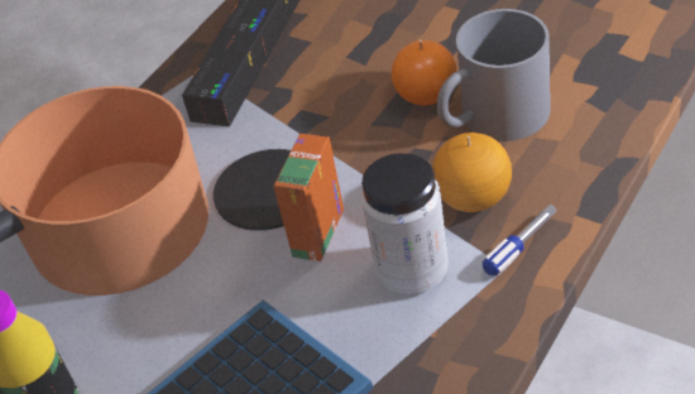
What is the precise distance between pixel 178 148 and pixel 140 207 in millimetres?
131

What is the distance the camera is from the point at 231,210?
1086 mm

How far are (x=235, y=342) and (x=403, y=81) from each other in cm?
31.4

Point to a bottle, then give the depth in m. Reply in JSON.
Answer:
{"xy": [28, 375], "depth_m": 0.863}

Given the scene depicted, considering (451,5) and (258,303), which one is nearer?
(258,303)

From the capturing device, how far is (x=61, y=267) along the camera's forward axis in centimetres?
102.0

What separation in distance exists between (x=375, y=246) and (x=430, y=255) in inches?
1.77

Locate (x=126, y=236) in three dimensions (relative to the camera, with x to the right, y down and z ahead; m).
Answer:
(-0.183, 0.033, 0.995)

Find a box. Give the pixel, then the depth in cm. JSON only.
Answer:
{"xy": [310, 197], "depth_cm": 98.3}

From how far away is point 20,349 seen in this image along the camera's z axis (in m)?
0.853

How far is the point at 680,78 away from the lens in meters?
1.134

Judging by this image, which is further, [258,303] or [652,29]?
[652,29]

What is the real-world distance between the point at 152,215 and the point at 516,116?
1.122 ft

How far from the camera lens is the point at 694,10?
120.3 centimetres

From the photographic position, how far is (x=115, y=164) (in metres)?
1.150

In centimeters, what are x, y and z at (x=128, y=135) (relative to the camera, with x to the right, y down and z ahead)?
(-20.5, -5.7, 112.5)

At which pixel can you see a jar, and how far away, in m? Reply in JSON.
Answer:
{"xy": [404, 222], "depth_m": 0.923}

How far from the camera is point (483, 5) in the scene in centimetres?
125.5

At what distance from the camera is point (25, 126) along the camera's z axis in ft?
3.526
